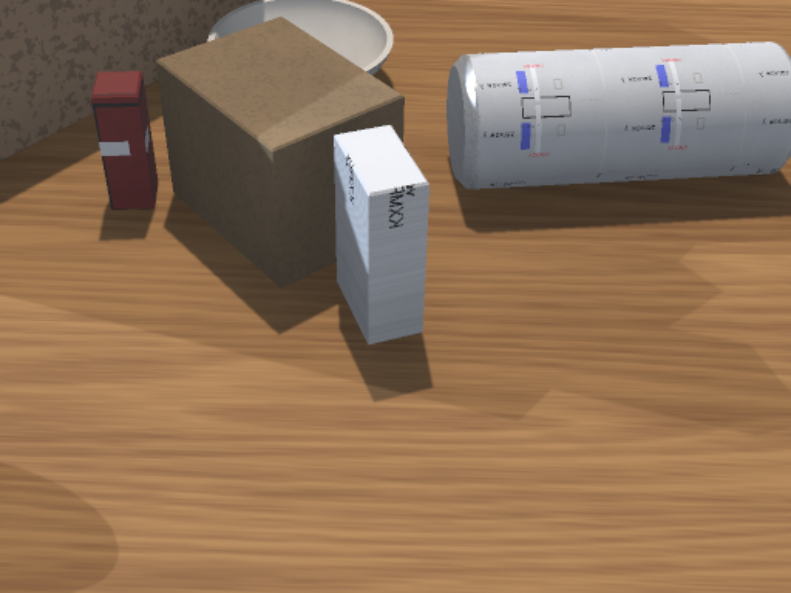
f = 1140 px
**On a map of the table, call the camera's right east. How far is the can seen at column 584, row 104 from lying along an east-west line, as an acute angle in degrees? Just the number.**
6

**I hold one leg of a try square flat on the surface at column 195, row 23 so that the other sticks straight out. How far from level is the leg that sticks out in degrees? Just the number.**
0

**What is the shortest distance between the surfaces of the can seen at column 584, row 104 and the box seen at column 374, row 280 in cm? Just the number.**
5

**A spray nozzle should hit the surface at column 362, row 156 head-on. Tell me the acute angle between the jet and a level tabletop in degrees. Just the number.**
90

